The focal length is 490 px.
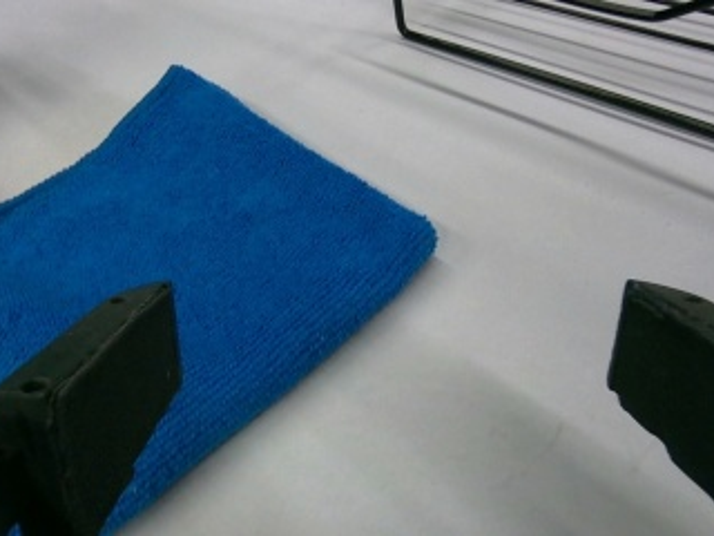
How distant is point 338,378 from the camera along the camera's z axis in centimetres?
14.9

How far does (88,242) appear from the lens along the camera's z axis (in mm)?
194

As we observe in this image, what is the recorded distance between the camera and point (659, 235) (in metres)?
0.159

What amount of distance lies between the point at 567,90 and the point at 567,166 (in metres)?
0.046

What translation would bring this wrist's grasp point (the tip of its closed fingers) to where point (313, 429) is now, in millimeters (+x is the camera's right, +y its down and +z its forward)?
(-20, 41, 29)

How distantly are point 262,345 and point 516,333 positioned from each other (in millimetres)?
79

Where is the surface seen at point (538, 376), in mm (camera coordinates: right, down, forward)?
(52, 31, 140)

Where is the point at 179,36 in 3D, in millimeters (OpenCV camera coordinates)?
(-109, -142, 294)

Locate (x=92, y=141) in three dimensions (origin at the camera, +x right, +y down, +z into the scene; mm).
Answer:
(-136, -65, 246)

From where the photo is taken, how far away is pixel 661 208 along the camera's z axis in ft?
0.542

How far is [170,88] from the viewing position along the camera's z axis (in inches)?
9.28

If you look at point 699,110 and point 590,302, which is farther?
point 699,110

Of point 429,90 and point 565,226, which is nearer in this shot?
point 565,226

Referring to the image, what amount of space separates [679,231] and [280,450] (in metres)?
0.144

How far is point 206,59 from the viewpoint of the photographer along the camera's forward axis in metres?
0.274

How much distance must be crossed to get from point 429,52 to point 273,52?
8.6 cm

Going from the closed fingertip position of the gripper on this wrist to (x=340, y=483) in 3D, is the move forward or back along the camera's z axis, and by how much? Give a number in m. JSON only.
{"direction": "forward", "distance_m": 0.019}

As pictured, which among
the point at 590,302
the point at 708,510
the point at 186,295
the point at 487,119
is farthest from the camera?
the point at 487,119

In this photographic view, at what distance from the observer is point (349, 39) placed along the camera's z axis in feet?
0.848

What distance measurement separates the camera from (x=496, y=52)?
0.231m

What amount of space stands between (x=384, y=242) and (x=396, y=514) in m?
0.084

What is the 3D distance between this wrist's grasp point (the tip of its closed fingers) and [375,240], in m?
0.058

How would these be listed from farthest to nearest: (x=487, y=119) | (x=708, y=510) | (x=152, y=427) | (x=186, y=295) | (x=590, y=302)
(x=487, y=119), (x=186, y=295), (x=590, y=302), (x=708, y=510), (x=152, y=427)

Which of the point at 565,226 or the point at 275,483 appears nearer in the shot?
the point at 275,483

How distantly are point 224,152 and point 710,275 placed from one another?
0.183 meters

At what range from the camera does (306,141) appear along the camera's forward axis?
0.216 m

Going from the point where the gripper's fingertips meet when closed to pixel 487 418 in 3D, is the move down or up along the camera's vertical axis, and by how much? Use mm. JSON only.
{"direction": "down", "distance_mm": 35}
